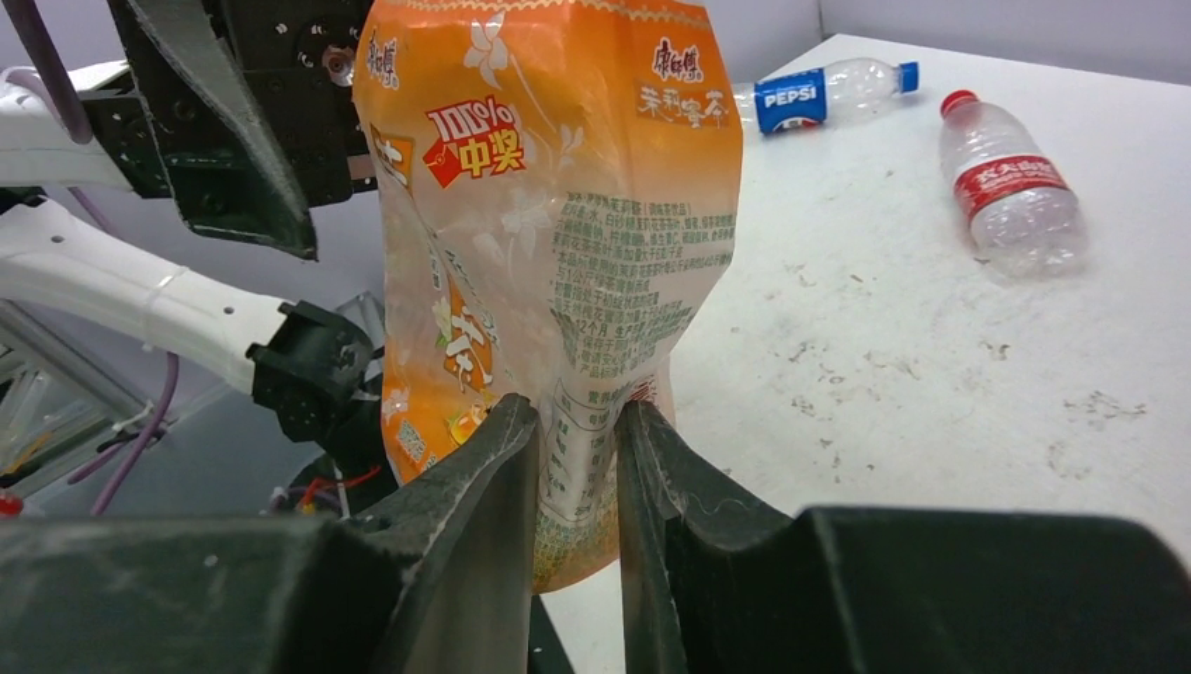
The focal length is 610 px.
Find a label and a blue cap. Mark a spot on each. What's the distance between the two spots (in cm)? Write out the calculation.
Label: pixel (791, 97), depth ≈ 67.4 cm
Blue cap: pixel (907, 66), depth ≈ 64.5 cm
Offset across the image ≈ 11.8 cm
Depth offset = 67.4 − 64.5 = 2.9 cm
Straight-line distance = √(offset across the image² + depth offset²) = √(11.8² + 2.9²) = 12.2 cm
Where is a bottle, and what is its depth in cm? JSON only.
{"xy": [1018, 204], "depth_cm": 43.8}
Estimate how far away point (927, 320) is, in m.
0.45
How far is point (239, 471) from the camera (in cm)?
62.8
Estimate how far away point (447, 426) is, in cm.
16.4
